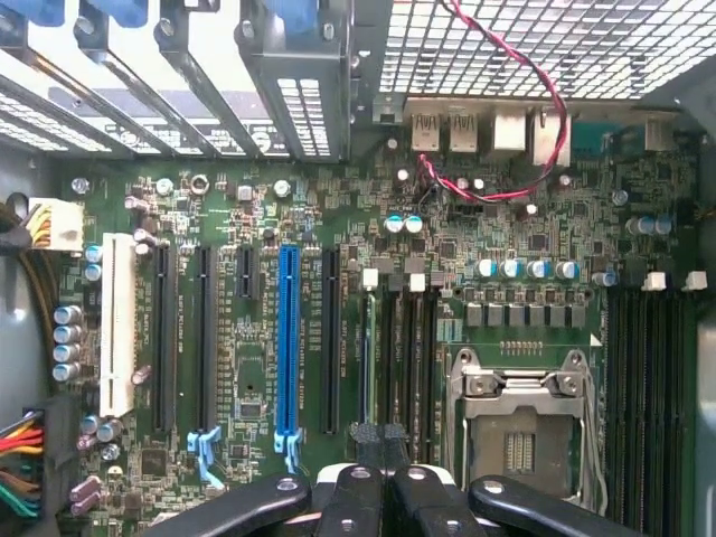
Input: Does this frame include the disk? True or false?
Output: false
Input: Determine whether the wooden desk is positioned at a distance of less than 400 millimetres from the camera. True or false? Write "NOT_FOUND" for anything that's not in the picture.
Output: NOT_FOUND
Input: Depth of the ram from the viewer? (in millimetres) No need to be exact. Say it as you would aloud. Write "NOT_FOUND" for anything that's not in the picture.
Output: two hundred twelve millimetres
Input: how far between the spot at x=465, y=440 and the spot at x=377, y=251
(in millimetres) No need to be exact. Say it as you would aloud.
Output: one hundred four millimetres
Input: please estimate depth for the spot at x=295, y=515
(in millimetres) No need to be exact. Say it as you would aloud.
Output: eighty-four millimetres
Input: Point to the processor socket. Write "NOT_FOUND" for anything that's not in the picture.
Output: x=520, y=431
